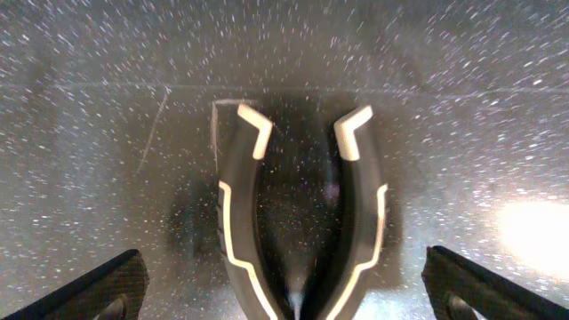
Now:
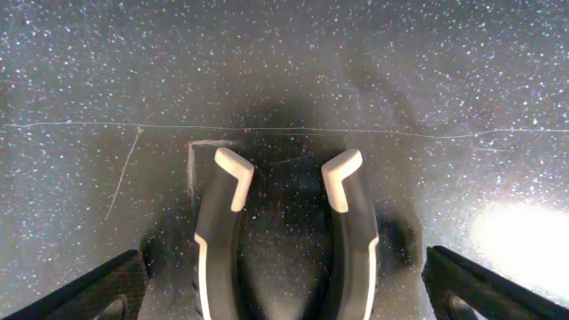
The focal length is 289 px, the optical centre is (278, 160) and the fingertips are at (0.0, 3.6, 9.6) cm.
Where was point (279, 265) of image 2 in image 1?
[295, 216]
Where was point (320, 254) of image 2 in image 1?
[332, 206]
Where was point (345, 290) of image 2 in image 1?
[356, 232]
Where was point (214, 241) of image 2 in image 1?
[237, 187]
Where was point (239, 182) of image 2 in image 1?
[260, 132]
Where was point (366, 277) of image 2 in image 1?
[375, 221]
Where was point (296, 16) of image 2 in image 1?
out of view
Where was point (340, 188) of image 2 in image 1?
[352, 138]
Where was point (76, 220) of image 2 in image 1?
[112, 173]
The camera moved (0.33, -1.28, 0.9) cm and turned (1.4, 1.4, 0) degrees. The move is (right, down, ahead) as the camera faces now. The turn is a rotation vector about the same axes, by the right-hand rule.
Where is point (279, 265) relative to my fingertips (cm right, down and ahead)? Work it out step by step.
Match in image 1: (295, 216)
Lens distortion: small
Without the rotation = (295, 216) rotated by (-1.4, -1.4, 0) degrees = (288, 223)
Parallax in y = 223 - 265 = -42 px
Pixels from centre = 223 - 160 = 63 px
Depth = (focal length · move down - pixels from centre · move ahead) / parallax = (289 · (-1.28) - 63 · 0.9) / (-42) = (-369.92 - 56.7) / (-42) = -426.62 / (-42) = 10.2 cm
Right of the camera = (x - centre x) · depth / focal length = (279 - 278) · 10.2 / 289 = 0.0 cm
Down from the camera = (y - centre y) · depth / focal length = (265 - 160) · 10.2 / 289 = 3.7 cm
From the fingertips = (right, down, depth) - fingertips = (0.0, 3.7, 10.2) - (0.0, 3.6, 9.6) = (0.0, 0.1, 0.6) cm
Between the fingers? yes
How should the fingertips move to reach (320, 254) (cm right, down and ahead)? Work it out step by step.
Match in image 1: (332, 206)
Lens distortion: small
Without the rotation = (332, 206) rotated by (-1.4, -1.4, 0) degrees = (325, 213)
Parallax in y = 213 - 254 = -41 px
Pixels from centre = 213 - 160 = 53 px
Depth = (focal length · move down - pixels from centre · move ahead) / parallax = (289 · (-1.28) - 53 · 0.9) / (-41) = (-369.92 - 47.7) / (-41) = -417.62 / (-41) = 10.2 cm
Right of the camera = (x - centre x) · depth / focal length = (320 - 278) · 10.2 / 289 = 1.5 cm
Down from the camera = (y - centre y) · depth / focal length = (254 - 160) · 10.2 / 289 = 3.3 cm
From the fingertips = (right, down, depth) - fingertips = (1.5, 3.3, 10.2) - (0.0, 3.6, 9.6) = (1.5, -0.3, 0.6) cm
Between the fingers? maybe
